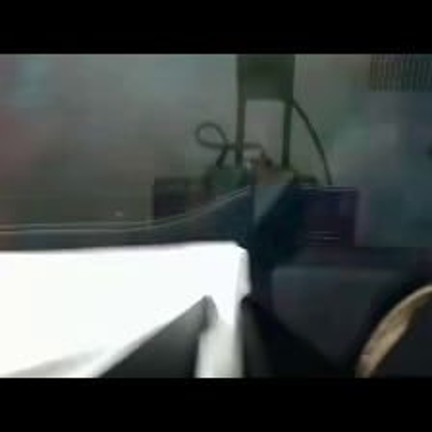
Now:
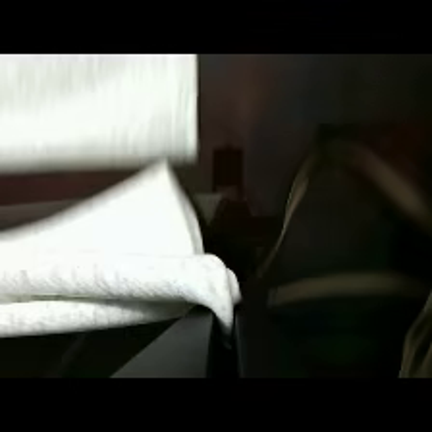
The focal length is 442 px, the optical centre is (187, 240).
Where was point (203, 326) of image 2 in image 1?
on the gripper
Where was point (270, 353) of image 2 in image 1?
on the gripper
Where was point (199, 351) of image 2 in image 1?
on the gripper
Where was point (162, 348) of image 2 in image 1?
on the gripper
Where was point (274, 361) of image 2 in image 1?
on the gripper
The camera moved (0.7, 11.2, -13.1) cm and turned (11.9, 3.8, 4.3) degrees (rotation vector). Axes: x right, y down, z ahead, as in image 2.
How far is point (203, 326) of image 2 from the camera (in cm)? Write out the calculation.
In image 1: it moves with the camera, so can't triangulate
Depth by eye ≈ 13.4 cm
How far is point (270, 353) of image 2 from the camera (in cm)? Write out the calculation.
In image 1: it moves with the camera, so can't triangulate
Depth by eye ≈ 11.5 cm
